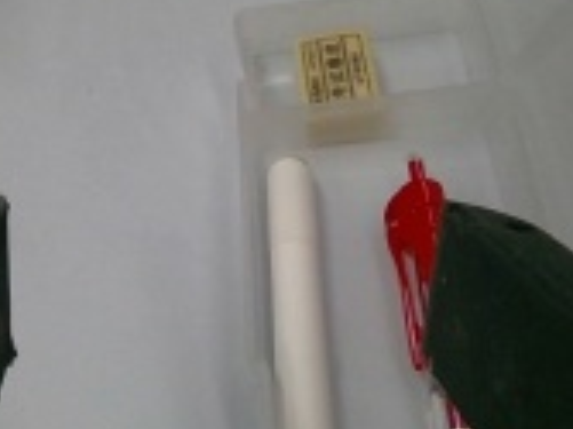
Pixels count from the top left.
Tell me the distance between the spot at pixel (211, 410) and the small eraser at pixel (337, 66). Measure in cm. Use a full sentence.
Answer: The straight-line distance between the spot at pixel (211, 410) and the small eraser at pixel (337, 66) is 11 cm.
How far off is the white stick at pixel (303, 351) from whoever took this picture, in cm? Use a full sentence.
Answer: From the viewpoint of this photo, the white stick at pixel (303, 351) is 19 cm away.
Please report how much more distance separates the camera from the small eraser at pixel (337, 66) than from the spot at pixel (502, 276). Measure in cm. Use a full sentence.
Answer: The front-to-back separation from the spot at pixel (502, 276) back to the small eraser at pixel (337, 66) is 14 cm.
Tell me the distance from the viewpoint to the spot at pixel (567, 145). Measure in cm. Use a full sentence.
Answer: From the viewpoint of this photo, the spot at pixel (567, 145) is 20 cm away.
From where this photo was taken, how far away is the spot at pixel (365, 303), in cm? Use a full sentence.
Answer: The camera is separated from the spot at pixel (365, 303) by 20 cm.
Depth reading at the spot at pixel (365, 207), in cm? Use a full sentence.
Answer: The range from the camera to the spot at pixel (365, 207) is 22 cm.
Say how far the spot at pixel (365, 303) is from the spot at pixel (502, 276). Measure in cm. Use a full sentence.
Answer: The segment joining the spot at pixel (365, 303) and the spot at pixel (502, 276) has a length of 11 cm.
